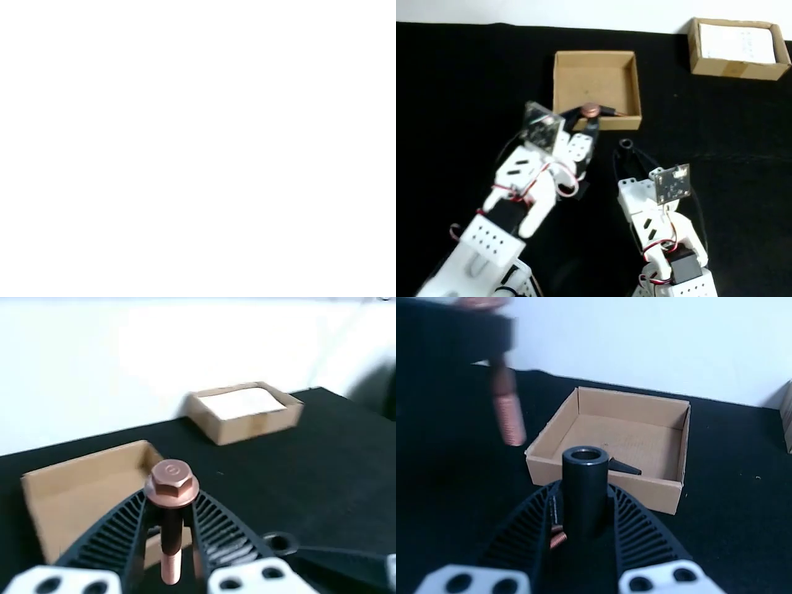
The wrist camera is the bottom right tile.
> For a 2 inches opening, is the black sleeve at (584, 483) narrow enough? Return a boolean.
True
